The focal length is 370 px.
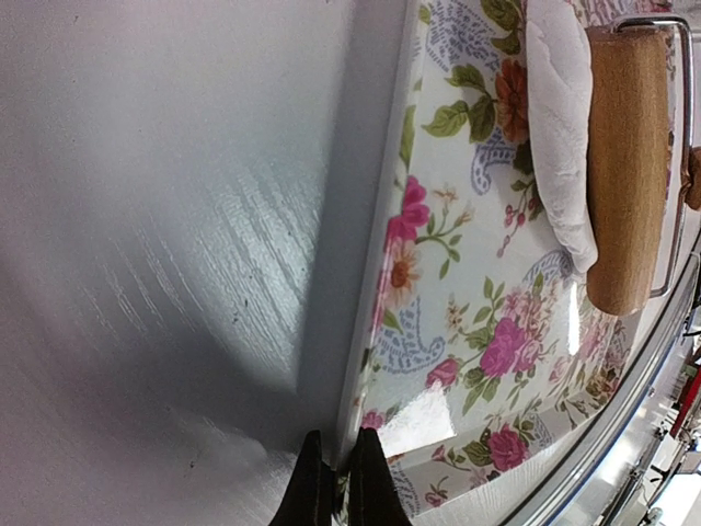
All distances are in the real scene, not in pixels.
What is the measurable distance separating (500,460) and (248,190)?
0.483 feet

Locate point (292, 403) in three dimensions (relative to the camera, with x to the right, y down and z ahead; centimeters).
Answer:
(-1.2, 3.8, 9.0)

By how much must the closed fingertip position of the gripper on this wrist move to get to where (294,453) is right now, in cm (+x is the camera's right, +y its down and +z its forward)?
(-1.4, 0.4, 0.1)

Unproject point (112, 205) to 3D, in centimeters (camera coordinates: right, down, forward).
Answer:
(-4.3, -0.9, 6.1)

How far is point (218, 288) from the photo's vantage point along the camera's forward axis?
7.4 cm

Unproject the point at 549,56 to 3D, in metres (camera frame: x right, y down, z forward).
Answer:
(0.054, -0.052, 0.077)

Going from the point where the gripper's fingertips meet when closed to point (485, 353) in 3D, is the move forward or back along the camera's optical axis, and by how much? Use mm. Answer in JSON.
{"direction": "forward", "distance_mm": 26}

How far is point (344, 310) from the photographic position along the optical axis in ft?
0.30

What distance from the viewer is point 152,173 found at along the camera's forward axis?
0.06m

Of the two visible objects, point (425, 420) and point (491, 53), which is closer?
point (491, 53)

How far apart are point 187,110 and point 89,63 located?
0.88 inches

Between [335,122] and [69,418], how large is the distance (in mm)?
90

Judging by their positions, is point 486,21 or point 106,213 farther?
point 486,21

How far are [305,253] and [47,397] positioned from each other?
6.8 centimetres

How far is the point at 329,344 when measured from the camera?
0.09m

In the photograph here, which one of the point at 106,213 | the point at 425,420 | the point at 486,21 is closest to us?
the point at 106,213

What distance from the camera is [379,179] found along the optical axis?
0.09 m

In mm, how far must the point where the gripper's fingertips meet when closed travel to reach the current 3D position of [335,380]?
19

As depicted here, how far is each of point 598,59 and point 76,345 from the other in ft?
0.50

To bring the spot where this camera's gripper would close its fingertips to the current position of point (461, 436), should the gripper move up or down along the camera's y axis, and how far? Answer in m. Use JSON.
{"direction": "down", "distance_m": 0.019}

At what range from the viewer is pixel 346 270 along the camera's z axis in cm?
8.8

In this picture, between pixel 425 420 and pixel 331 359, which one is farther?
pixel 425 420

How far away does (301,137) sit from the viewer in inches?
2.95

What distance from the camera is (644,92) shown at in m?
0.08

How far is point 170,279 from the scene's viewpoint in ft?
0.23

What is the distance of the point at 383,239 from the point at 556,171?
5.5cm

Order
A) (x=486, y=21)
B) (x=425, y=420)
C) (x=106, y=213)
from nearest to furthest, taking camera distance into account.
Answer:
(x=106, y=213) < (x=486, y=21) < (x=425, y=420)
